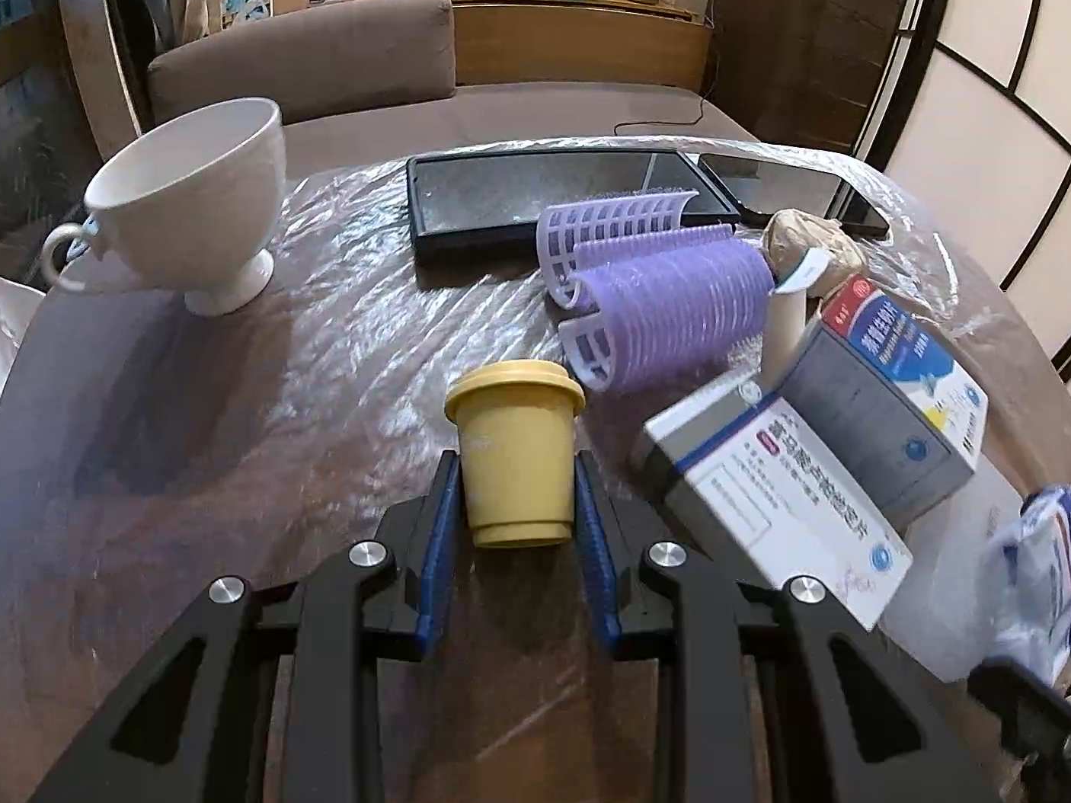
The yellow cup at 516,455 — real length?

Around 42 mm long.

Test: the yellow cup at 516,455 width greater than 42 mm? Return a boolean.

false

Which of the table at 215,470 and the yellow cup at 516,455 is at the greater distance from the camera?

The farther one is the table.

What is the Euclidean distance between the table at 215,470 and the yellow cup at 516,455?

roughly 99 mm

